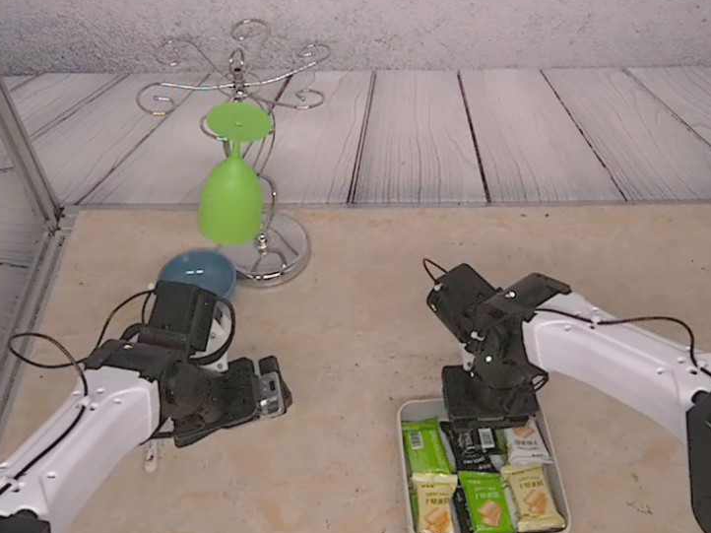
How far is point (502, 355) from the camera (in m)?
0.70
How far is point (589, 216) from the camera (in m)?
1.24
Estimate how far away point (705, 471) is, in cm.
51.6
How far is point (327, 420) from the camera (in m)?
0.98
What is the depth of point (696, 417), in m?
0.51
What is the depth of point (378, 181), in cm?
123.7
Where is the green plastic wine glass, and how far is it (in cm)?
(229, 206), 90.9 cm
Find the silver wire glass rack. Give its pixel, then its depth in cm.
(279, 254), 122.1 cm
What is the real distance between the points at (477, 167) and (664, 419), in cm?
71.5
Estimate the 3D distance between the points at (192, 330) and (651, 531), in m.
0.60
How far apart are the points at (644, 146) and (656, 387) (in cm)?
73.4
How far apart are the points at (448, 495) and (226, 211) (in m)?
0.43
